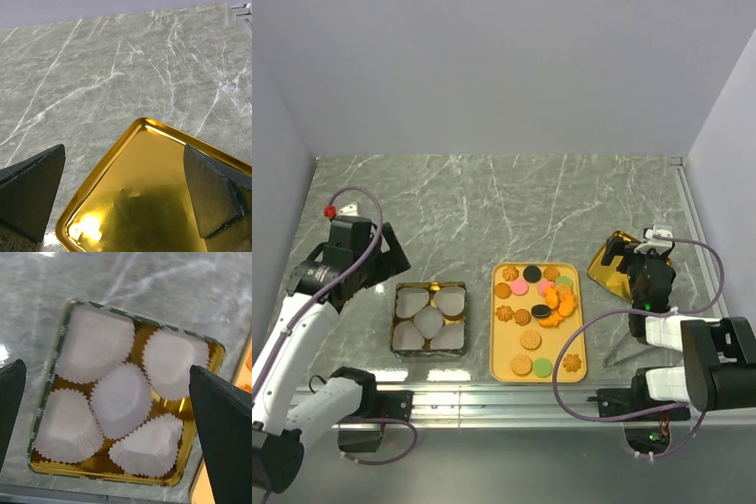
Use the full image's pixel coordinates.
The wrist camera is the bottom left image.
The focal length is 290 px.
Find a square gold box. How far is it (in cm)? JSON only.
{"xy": [105, 465], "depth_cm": 31.3}
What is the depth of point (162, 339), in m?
0.316
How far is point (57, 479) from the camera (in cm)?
33.6
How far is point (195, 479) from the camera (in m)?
0.383
